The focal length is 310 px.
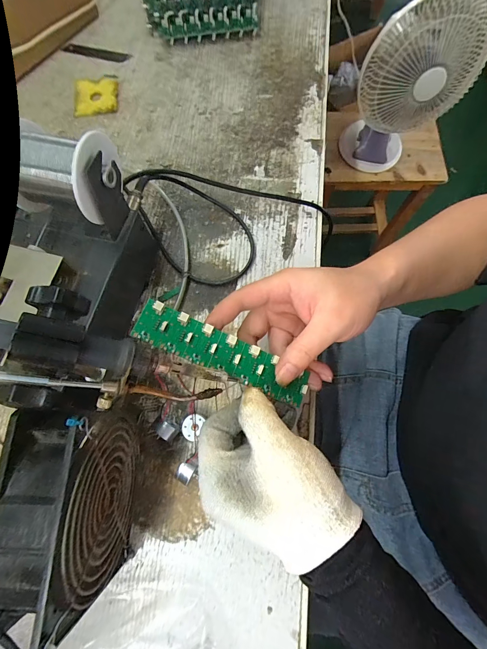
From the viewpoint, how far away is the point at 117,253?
0.881ft

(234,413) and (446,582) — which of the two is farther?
(446,582)

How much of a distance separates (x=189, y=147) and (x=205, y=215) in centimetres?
10.2

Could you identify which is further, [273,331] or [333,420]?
[333,420]

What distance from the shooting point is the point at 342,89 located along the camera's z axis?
3.122 ft

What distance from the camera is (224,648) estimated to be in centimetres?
24.0

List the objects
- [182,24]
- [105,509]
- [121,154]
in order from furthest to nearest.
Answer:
[182,24] → [121,154] → [105,509]

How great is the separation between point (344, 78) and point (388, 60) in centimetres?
57.4

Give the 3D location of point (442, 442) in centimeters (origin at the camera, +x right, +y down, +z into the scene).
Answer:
(21.2, 12.6, 32.9)

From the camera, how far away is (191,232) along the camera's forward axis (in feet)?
1.149

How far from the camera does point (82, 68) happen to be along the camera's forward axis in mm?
424

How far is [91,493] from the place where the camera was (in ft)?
0.629

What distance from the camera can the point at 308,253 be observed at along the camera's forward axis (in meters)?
0.339

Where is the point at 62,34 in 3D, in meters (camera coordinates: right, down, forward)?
(-0.252, -0.405, 0.429)

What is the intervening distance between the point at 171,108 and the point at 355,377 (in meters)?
0.428

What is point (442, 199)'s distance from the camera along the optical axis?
3.953 ft

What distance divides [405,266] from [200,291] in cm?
19.7

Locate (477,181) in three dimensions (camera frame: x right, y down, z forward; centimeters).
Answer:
(88.6, -54.0, 116.6)

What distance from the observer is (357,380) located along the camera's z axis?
0.408m

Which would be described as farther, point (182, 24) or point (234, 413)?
point (182, 24)

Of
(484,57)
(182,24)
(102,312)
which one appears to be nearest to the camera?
(102,312)

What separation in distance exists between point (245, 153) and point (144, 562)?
436 millimetres

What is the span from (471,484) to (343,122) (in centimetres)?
80.9
